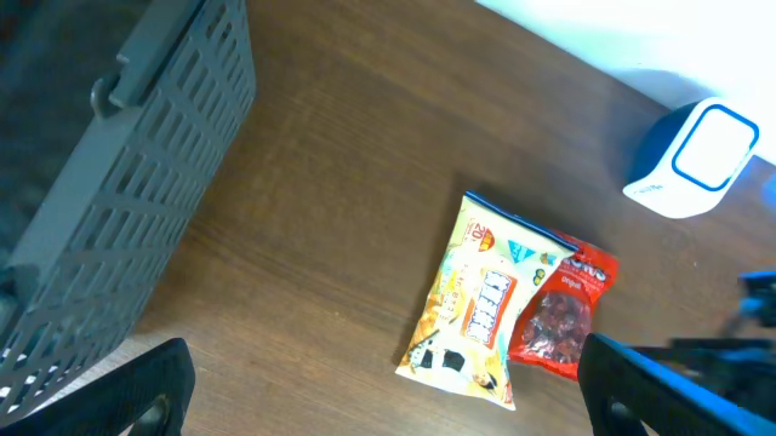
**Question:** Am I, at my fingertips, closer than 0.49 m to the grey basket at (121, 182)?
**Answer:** yes

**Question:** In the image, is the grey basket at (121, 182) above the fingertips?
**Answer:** yes

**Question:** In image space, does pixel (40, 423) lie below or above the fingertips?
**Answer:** below

